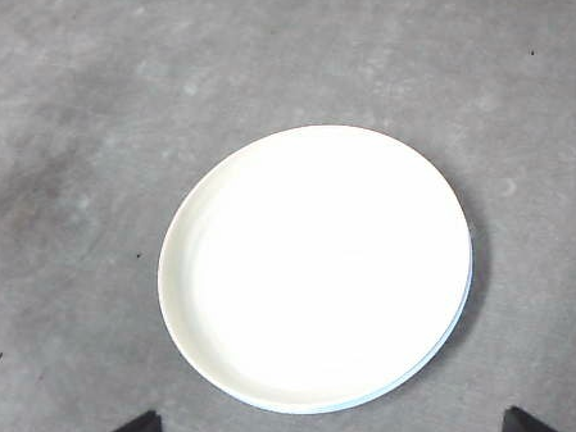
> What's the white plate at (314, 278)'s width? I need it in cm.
My estimate is 20.3cm.
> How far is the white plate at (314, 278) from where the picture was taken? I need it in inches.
15.7in, roughly.
